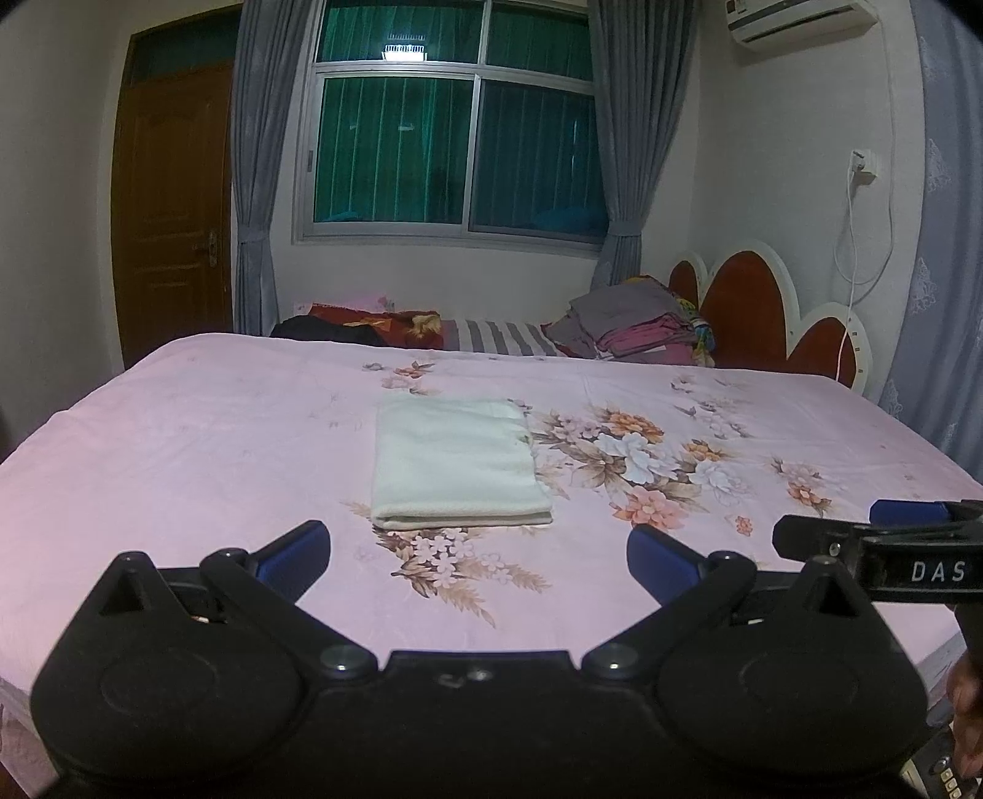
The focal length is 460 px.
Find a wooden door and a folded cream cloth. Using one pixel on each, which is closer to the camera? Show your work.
Wooden door: pixel (172, 203), depth ~ 180.1 cm
Folded cream cloth: pixel (458, 471), depth ~ 48.9 cm
Depths: 48.9 < 180.1
Closer to the camera: folded cream cloth
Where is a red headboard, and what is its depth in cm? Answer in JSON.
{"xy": [749, 314], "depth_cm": 163.7}
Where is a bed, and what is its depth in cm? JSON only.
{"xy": [184, 443], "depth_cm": 50.0}
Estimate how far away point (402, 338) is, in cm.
162.9
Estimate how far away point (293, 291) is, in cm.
215.2
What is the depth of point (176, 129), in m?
1.629
